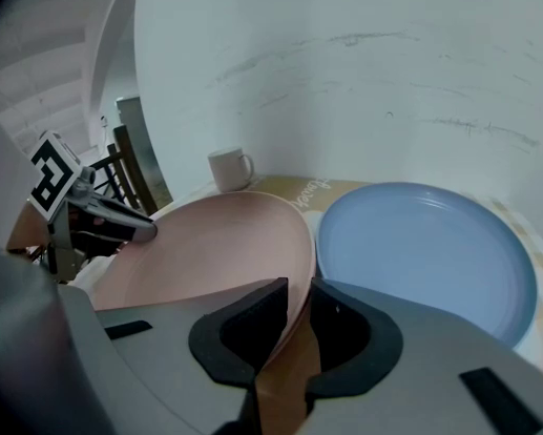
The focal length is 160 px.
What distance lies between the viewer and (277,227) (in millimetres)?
180

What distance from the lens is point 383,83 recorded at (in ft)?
0.573

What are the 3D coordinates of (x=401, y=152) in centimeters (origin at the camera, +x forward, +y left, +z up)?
(22.2, -24.2, 11.9)

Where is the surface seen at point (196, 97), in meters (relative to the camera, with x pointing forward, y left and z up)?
(0.409, 0.250, 0.370)

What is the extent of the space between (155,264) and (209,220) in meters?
0.095

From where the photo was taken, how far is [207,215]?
235 millimetres

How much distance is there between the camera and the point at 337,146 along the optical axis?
0.287 meters

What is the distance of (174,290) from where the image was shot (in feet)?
0.565

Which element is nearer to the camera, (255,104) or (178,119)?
(255,104)

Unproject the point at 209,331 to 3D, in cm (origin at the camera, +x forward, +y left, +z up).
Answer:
(5.7, 2.6, -4.6)

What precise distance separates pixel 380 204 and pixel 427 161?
6.19 inches

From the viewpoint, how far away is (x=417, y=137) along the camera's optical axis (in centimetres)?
19.0

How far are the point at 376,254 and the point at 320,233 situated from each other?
0.223 feet

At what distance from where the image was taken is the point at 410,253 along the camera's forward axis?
0.444ft

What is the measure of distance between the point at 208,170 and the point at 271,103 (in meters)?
0.353

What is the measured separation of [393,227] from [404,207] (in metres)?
0.048

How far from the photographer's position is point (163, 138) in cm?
63.7

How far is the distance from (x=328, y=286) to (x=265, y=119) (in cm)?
37.6

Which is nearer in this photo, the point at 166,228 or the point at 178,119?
the point at 166,228

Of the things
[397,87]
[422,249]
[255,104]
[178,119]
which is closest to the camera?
[422,249]

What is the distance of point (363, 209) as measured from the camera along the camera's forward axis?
19.5 centimetres

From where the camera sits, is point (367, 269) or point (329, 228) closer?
point (367, 269)

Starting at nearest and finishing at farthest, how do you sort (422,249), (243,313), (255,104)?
(243,313) → (422,249) → (255,104)
